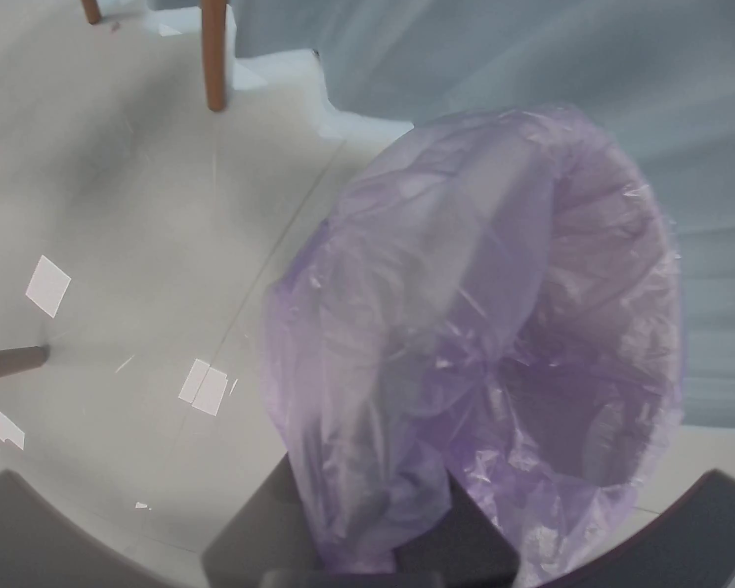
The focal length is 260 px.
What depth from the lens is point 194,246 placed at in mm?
295

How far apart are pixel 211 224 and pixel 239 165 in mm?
98

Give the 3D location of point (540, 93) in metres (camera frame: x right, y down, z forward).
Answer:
(0.223, -0.246, 0.229)

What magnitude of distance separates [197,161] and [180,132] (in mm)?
59

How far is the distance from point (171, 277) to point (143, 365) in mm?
123

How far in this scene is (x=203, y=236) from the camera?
0.30 meters

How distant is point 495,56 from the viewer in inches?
9.42

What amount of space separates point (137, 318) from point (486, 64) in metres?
0.58

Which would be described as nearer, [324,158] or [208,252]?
[208,252]

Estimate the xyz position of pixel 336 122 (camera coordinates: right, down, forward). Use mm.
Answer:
(-53, -306, 397)

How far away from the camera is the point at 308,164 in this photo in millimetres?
373

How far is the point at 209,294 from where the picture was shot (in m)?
0.31

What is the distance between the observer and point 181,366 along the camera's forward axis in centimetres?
28.5

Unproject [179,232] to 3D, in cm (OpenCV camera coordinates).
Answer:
(-25.0, -7.8, 28.4)

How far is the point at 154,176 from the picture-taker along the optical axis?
260 millimetres

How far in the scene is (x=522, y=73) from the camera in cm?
23.7

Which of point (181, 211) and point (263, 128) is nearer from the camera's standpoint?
point (181, 211)

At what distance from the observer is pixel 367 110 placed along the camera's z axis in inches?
14.26

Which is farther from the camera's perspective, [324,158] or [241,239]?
[324,158]

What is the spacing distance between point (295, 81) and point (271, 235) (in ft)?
0.96

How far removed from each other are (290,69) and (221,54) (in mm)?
197
